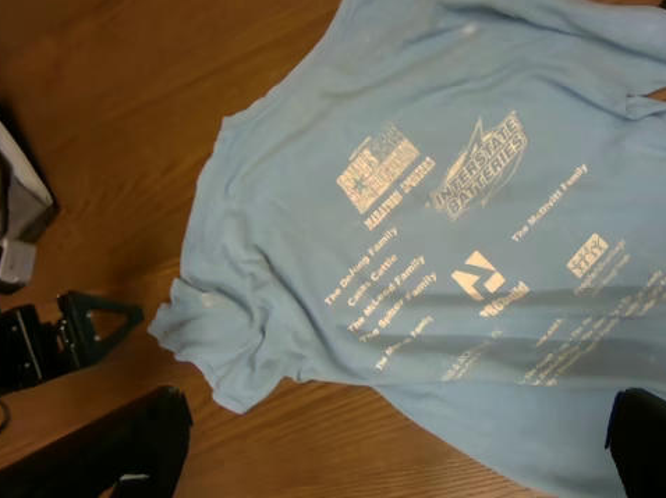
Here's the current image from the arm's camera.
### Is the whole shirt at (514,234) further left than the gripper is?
Nope

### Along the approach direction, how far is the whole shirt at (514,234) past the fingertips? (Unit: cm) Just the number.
33.1

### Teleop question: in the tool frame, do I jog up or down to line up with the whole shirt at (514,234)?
down

